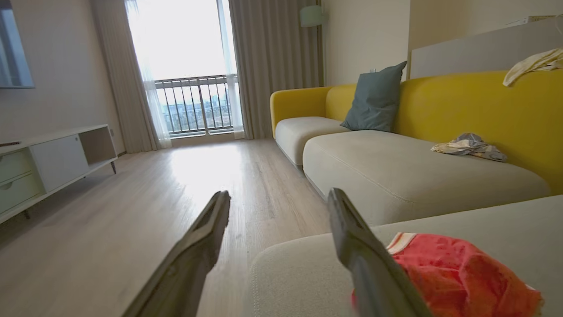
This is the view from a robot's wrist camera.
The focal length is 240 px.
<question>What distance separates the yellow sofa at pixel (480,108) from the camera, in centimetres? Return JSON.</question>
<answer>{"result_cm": 99}</answer>
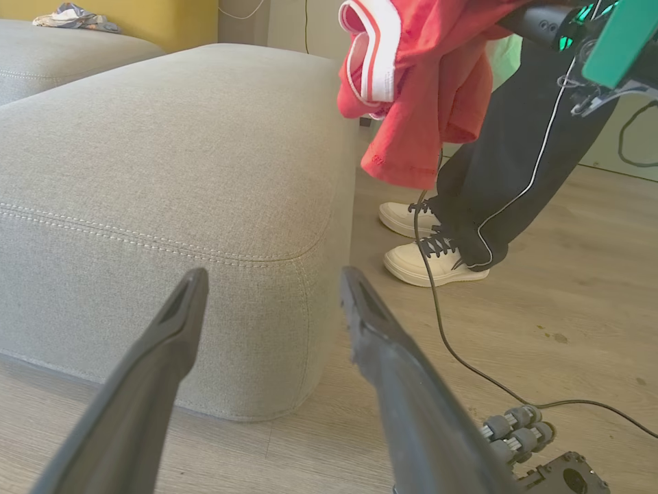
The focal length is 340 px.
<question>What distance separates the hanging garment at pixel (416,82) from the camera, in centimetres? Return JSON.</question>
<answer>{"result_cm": 23}</answer>
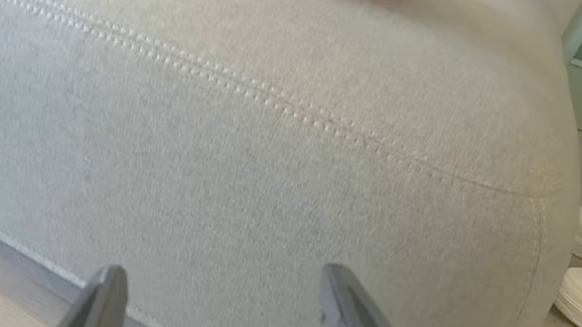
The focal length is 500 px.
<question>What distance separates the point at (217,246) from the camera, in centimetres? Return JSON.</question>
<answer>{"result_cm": 33}</answer>
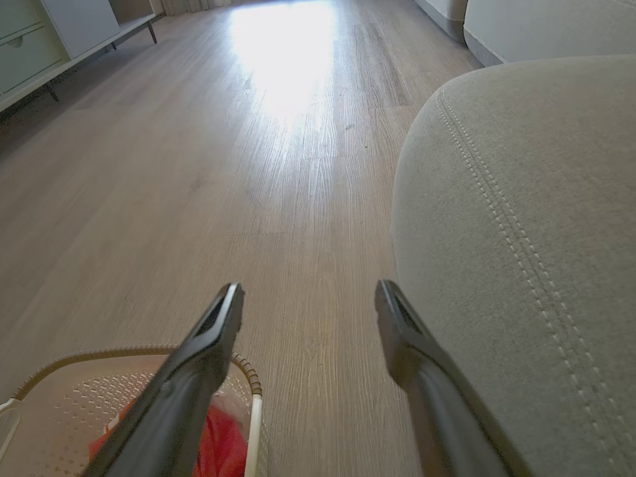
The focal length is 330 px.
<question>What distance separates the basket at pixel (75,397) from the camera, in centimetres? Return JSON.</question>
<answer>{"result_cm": 38}</answer>
